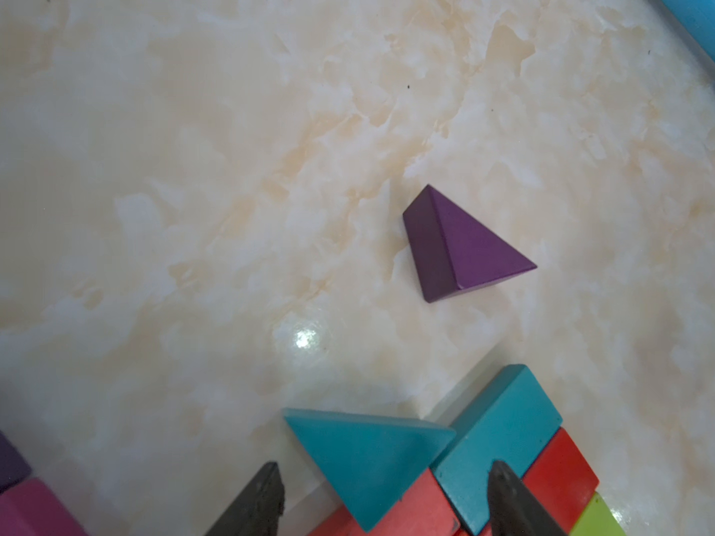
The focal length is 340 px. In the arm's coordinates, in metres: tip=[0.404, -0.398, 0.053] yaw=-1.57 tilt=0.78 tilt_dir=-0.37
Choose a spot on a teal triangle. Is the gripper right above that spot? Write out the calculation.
Teal triangle: pixel (373, 454)
Going straight down, the gripper lands at: (377, 474)
Error right in the picture ~ -0.002 m
Error up in the picture ~ 0.006 m
Picture right, in the arm's axes = (cos(yaw), sin(yaw)) = (cos(-1.57), sin(-1.57)) = (0.001, -1.000)
Picture up, in the arm's axes = (-sin(yaw), cos(yaw)) = (1.000, 0.001)
Move = error right * picture right + error up * picture up = -0.002 * (0.001, -1.000) + 0.006 * (1.000, 0.001) = (0.006, 0.002) m
New position = tip + move = (0.404, -0.398) + (0.006, 0.002) = (0.410, -0.396) m
Length of the move = sqrt(0.006**2 + 0.002**2) = 0.006 m
Lined up (within 0.02 m)? 0.006 < 0.02, so yes
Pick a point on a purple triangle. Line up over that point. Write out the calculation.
Purple triangle: pixel (463, 257)
Going straight down, the gripper lands at: (377, 474)
Error right in the picture ~ 0.034 m
Error up in the picture ~ 0.070 m
Picture right, in the arm's axes = (cos(yaw), sin(yaw)) = (cos(-1.57), sin(-1.57)) = (0.001, -1.000)
Picture up, in the arm's axes = (-sin(yaw), cos(yaw)) = (1.000, 0.001)
Move = error right * picture right + error up * picture up = 0.034 * (0.001, -1.000) + 0.070 * (1.000, 0.001) = (0.070, -0.034) m
New position = tip + move = (0.404, -0.398) + (0.070, -0.034) = (0.474, -0.432) m
Length of the move = sqrt(0.070**2 + (-0.034)**2) = 0.078 m
Lined up before moving (within 0.02 m)? 0.078 >= 0.02, so no
